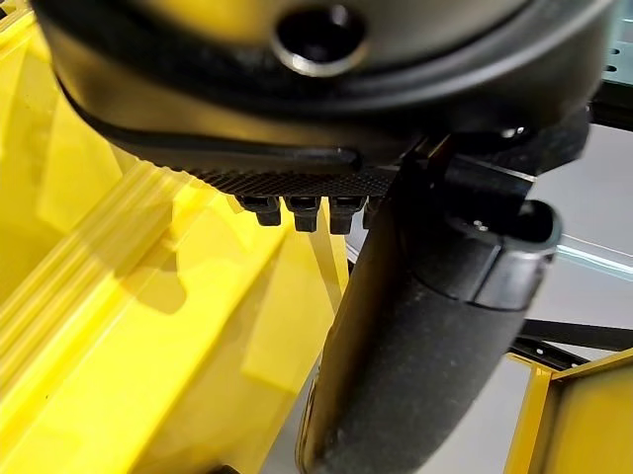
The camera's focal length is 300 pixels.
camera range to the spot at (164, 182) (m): 0.193
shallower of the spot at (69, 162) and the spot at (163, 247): spot at (163, 247)
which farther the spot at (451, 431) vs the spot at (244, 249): spot at (244, 249)
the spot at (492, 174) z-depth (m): 0.057
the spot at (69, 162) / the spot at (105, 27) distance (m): 0.481
